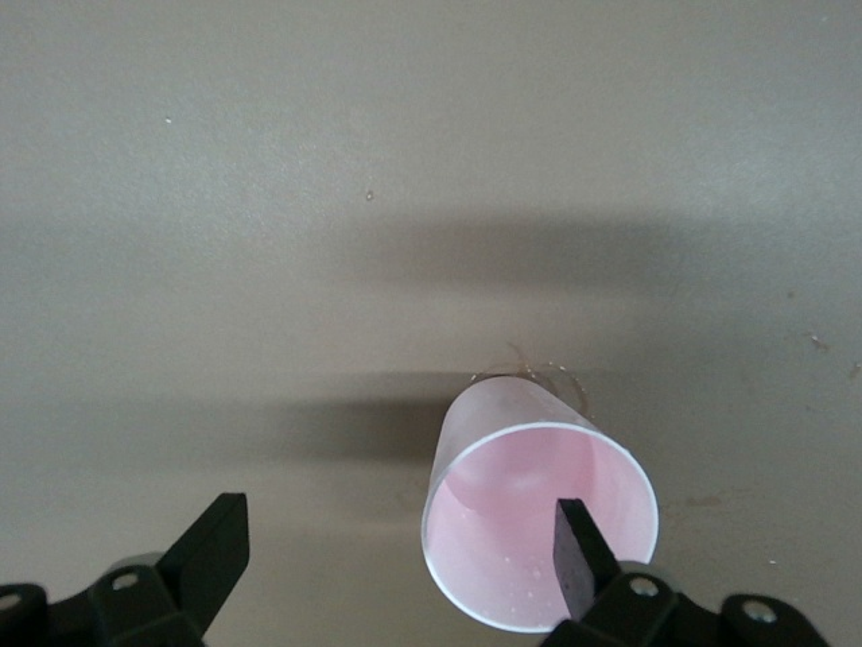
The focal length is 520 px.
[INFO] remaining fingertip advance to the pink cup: 86 millimetres
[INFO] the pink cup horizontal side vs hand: Right
